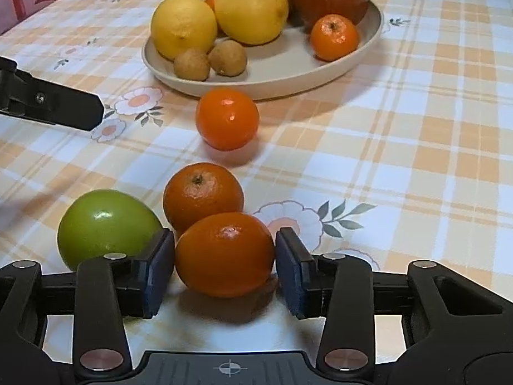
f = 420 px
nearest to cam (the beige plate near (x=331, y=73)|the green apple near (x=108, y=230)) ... green apple
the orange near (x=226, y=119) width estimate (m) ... 0.037
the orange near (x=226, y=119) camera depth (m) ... 0.233
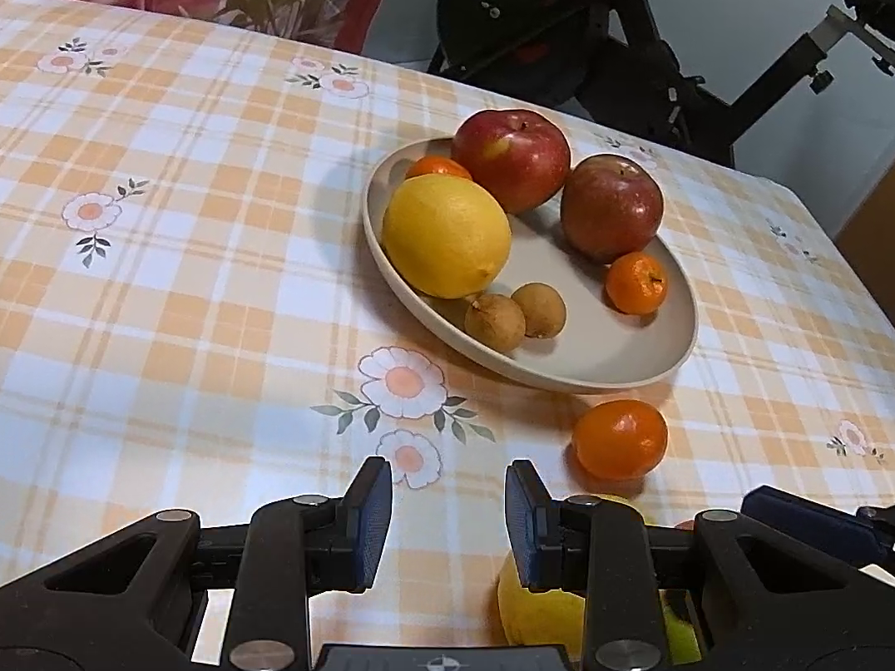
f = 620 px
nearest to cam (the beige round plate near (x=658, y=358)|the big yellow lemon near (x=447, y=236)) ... big yellow lemon
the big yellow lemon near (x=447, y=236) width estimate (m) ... 0.062
